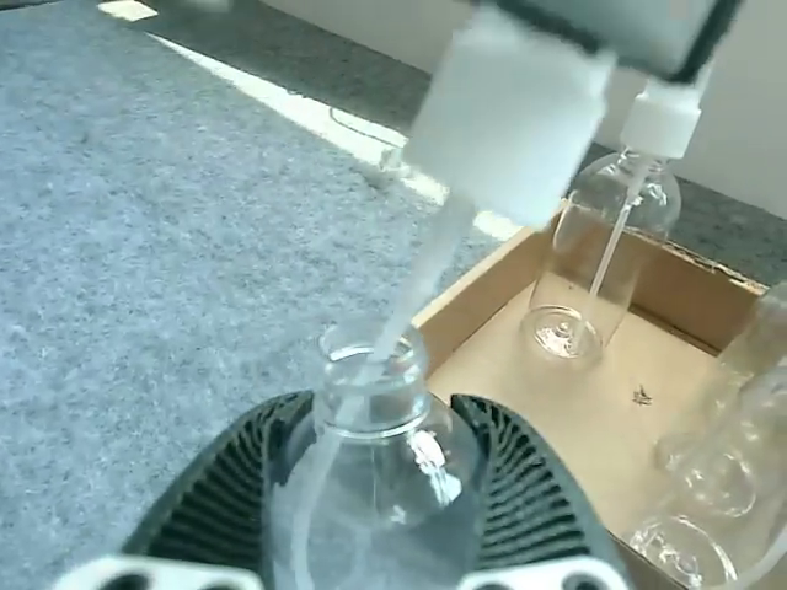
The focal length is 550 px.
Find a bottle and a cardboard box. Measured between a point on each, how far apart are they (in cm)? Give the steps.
Bottle: at (375, 509), depth: about 9.8 cm
Cardboard box: at (690, 306), depth: about 27.5 cm
Offset in the image plane: about 14.9 cm
Depth offset = 27.5 - 9.8 = 17.7 cm
Distance = sqrt(offset in the image plane^2 + depth offset^2) = sqrt(14.9^2 + 17.7^2) = 23.1 cm
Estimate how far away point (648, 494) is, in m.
0.214
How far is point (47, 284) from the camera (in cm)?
26.5
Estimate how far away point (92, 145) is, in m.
0.357
